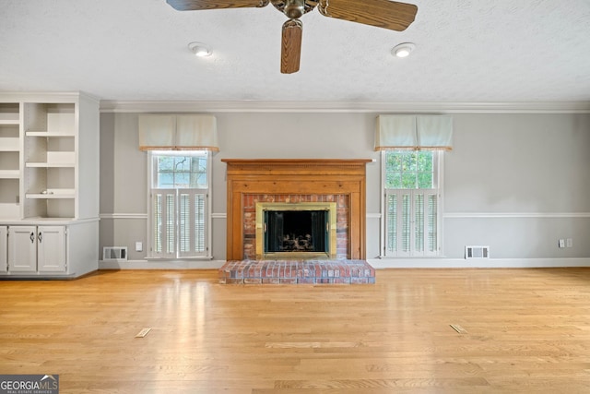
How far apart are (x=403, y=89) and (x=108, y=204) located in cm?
426

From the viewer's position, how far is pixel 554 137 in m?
4.08

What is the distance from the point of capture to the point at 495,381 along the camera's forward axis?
1636mm

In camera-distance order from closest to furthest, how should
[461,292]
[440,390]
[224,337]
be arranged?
1. [440,390]
2. [224,337]
3. [461,292]

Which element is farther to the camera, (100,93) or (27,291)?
(100,93)

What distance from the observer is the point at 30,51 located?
8.46ft

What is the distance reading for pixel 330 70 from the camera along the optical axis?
9.84 feet

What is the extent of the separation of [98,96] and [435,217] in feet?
16.1

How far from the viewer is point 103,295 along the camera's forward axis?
9.78 feet

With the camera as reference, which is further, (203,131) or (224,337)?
(203,131)

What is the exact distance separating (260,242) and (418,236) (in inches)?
87.9

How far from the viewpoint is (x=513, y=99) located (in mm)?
3875

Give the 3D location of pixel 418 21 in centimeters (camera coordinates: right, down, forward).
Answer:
(93, -132, 214)

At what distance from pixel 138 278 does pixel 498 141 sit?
5.25 m

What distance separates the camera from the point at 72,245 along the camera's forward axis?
3.52m

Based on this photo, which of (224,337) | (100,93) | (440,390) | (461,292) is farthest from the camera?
(100,93)

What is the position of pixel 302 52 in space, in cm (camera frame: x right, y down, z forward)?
(7, -133, 262)

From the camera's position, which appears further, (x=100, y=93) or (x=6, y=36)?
(x=100, y=93)

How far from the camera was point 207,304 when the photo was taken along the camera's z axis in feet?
8.97

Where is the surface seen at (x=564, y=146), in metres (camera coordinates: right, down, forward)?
(3.88, -0.73, 4.09)

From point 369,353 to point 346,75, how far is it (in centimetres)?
267

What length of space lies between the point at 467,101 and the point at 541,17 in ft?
6.30

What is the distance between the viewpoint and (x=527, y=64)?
9.30ft
